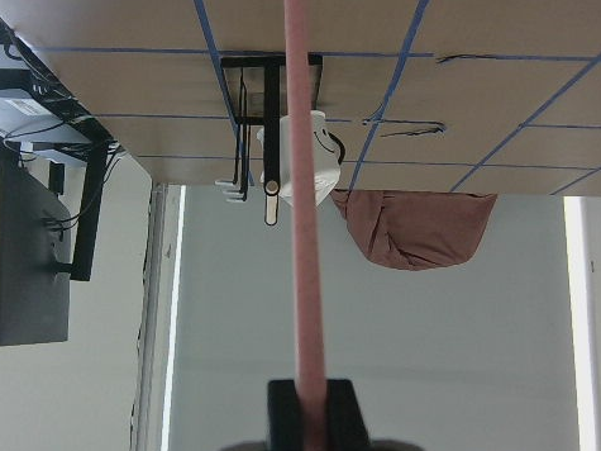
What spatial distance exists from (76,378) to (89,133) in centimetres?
166.7

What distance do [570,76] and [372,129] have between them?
0.327m

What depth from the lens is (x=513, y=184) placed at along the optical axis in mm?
1358

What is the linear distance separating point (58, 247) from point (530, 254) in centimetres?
194.6

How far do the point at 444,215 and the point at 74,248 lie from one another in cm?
154.8

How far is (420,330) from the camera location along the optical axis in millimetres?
2491

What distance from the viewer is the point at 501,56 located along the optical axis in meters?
0.736

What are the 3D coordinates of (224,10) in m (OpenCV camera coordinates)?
(-0.084, -0.237, 0.633)

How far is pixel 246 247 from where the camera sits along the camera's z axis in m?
2.558

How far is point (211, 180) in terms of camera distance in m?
1.392

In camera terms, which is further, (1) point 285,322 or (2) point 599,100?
(1) point 285,322

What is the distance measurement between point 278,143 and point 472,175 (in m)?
0.693

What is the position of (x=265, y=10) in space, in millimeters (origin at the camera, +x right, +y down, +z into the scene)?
(-39, -236, 632)

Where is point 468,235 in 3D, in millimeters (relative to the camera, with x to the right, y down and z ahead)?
(667, 36, 2368)

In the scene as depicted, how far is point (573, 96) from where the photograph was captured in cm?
85.6

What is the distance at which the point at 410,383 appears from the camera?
2463 mm

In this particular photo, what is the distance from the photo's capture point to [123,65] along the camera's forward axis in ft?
2.537

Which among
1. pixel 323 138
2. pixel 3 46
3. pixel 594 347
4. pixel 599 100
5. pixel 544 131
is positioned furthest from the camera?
pixel 594 347

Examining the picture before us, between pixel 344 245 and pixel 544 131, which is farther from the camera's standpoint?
pixel 344 245

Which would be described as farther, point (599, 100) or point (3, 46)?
point (599, 100)

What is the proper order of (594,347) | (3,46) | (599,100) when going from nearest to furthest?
(3,46) → (599,100) → (594,347)

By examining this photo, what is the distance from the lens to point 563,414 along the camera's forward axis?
241.4cm

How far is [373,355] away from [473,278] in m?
0.529
